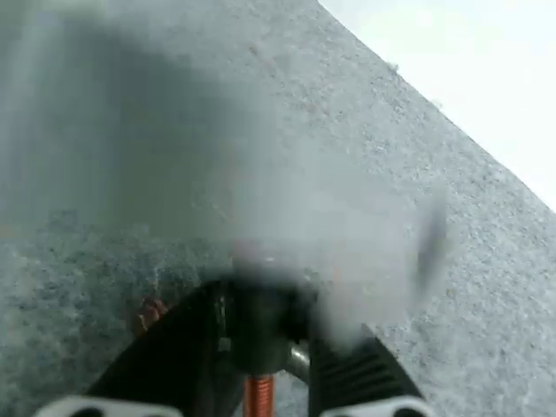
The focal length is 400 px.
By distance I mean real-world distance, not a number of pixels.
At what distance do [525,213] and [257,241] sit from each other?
0.27 meters

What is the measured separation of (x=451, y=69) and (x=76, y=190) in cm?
37.0

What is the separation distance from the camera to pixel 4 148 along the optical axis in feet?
0.63

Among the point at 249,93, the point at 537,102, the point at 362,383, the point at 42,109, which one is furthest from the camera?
the point at 537,102

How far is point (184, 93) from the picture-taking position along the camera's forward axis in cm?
27.2

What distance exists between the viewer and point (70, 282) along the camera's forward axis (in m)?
0.17

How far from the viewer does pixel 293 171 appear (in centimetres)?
26.7

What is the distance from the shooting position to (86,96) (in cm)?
23.4

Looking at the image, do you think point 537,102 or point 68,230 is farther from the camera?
point 537,102

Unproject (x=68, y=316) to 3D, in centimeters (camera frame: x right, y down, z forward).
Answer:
(-8.2, 4.2, 15.9)

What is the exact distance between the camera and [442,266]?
267 millimetres

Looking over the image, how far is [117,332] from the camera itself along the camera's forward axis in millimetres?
162

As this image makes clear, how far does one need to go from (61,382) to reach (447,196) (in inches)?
11.44

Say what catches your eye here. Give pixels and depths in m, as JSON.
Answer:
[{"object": "dark sleeve", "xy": [258, 338], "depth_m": 0.115}, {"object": "orange bolt shaft", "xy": [256, 397], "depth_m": 0.124}]

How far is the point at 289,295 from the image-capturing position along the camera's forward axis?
0.12m

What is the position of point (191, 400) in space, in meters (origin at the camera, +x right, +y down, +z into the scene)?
(-0.017, 0.038, 0.079)

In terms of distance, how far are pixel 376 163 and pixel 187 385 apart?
0.853 ft

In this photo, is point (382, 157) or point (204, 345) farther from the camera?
point (382, 157)
